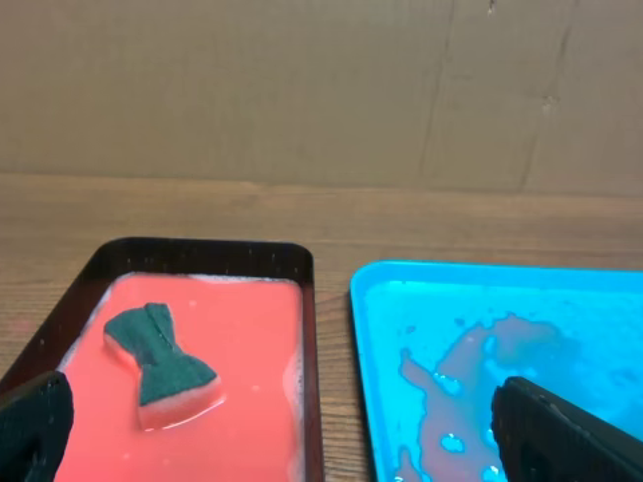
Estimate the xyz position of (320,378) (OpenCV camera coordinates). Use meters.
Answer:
(-0.001, 0.099, 0.314)

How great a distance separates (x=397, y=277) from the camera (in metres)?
0.421

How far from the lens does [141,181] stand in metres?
0.595

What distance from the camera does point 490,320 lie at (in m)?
0.383

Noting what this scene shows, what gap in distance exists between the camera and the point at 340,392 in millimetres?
303

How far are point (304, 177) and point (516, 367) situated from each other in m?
0.381

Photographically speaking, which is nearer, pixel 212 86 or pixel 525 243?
pixel 525 243

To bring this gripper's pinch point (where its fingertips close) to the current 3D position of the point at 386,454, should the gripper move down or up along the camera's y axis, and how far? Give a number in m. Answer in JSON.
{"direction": "down", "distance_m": 0.092}

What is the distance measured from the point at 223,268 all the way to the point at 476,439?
24.1 cm

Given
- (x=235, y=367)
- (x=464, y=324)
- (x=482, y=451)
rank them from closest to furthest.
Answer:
(x=482, y=451)
(x=235, y=367)
(x=464, y=324)

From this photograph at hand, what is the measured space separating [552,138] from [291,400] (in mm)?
516

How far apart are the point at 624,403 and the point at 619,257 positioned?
229 mm

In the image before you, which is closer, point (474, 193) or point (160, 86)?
point (160, 86)

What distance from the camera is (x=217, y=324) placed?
34.5cm

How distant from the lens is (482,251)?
0.488 m

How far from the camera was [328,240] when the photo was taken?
1.597 feet

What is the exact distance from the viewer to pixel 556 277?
0.434 m

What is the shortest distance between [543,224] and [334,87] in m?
0.309

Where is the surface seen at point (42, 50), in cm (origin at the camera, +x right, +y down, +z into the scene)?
(-36.1, -24.7, 52.9)

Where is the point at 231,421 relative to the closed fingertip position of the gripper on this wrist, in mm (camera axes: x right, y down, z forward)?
(-48, 80, 176)

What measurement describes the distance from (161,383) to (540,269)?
359 mm

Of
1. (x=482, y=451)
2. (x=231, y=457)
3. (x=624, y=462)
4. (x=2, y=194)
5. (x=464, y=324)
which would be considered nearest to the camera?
(x=624, y=462)

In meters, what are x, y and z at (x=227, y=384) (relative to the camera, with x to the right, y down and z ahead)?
(-0.065, 0.099, 0.295)

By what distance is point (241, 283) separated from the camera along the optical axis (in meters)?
0.394

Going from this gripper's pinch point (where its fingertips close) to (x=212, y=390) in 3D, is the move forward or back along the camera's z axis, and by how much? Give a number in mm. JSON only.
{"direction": "forward", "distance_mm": 186}

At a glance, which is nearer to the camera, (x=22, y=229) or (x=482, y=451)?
(x=482, y=451)

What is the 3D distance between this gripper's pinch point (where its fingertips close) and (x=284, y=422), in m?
0.196
